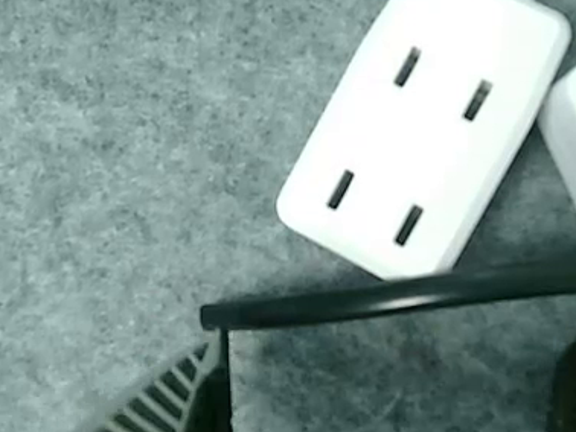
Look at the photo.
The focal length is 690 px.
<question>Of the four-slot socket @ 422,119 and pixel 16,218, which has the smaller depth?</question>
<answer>The four-slot socket @ 422,119 sits closer.</answer>
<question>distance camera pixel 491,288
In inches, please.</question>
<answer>That's 4.0 in.</answer>
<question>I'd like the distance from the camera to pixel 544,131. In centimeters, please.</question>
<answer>Roughly 11.5 cm.</answer>
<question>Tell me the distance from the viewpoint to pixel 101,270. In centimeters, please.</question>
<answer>Looks like 13.7 cm.</answer>
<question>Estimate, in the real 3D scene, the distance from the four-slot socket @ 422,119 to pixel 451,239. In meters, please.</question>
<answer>I'd say 0.019 m.</answer>
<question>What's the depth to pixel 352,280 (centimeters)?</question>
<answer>About 12.8 cm.</answer>
